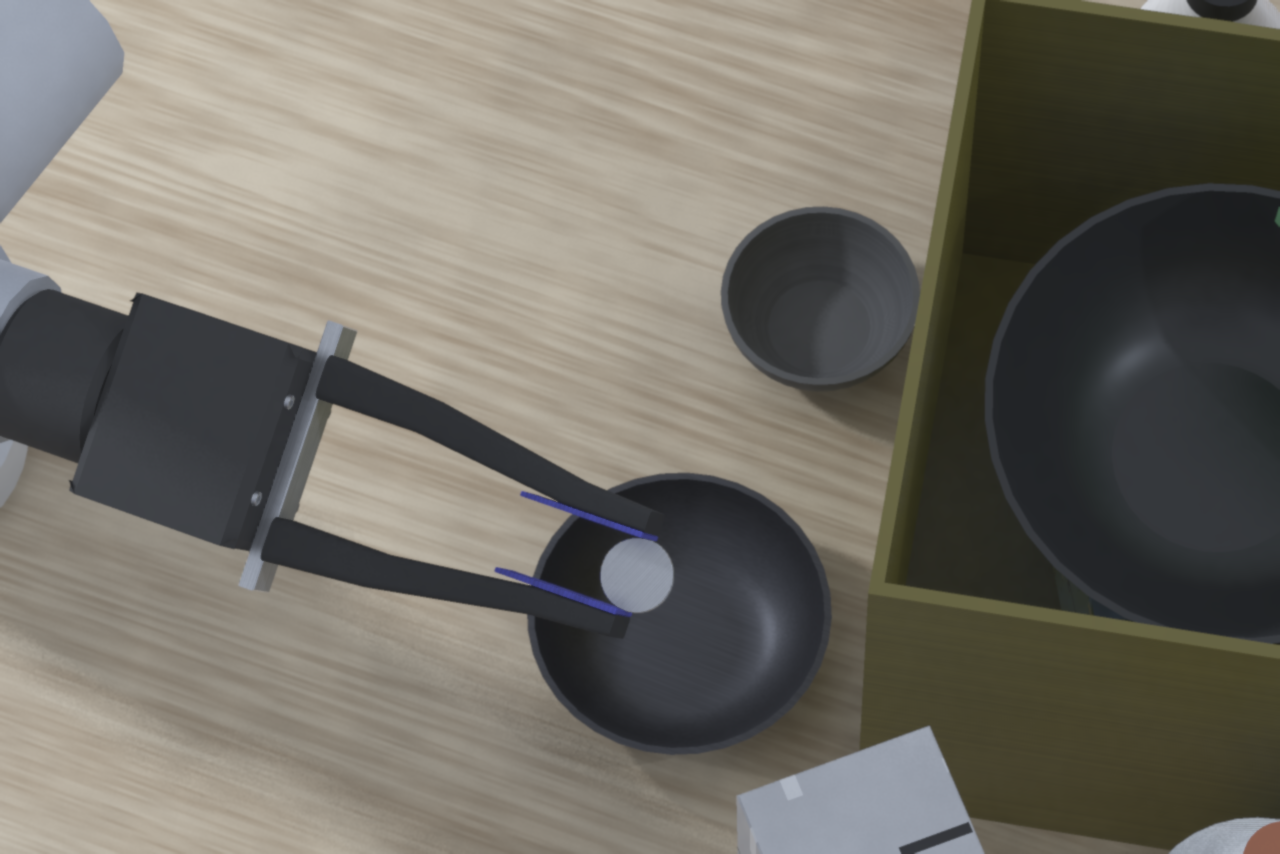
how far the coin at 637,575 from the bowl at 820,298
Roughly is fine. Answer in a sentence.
That's roughly 0.5 meters.
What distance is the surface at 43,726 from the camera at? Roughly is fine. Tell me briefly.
1.8 meters or so.
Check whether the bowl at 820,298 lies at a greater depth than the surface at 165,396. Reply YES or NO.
YES
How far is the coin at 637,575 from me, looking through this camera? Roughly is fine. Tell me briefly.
Roughly 1.4 meters from the viewpoint.
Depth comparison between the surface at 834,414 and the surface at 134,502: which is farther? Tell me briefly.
The surface at 834,414, by depth.
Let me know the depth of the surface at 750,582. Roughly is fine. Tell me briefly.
Close to 1.8 meters.
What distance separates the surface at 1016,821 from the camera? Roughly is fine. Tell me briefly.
Depth: 1.7 meters.
